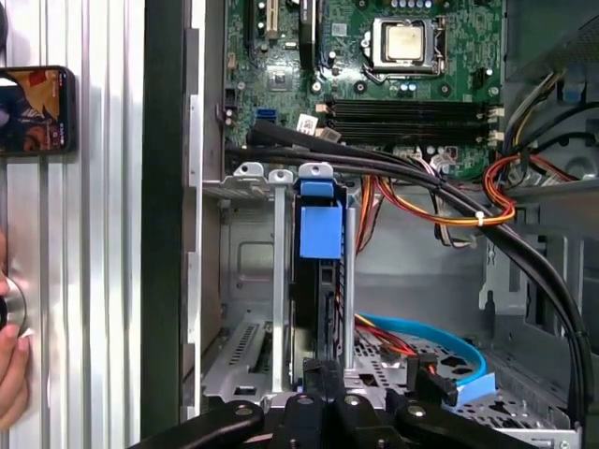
How far away does the point at (89,213) sit from the point where this was shot? Tell me briefly.
34.6 centimeters, roughly.

What distance separates the point at (86,94) from the point at (89,213)? Tell me briefly.
roughly 11.1 centimeters

Camera-to-point at (508,141) range? Tell me briefly.
Depth: 31.8 centimeters.

Roughly how far is the point at (398,298) from the point at (539,78) in the actual scene? Tell me briefly.
About 23.3 centimeters.

Distance of the point at (539,78) from the lens? Tell me briefly.
Estimated at 32.4 centimeters.

How far is the point at (525,142) located from the point at (37,353)? Tell me briefly.
Roughly 48.2 centimeters in a straight line.

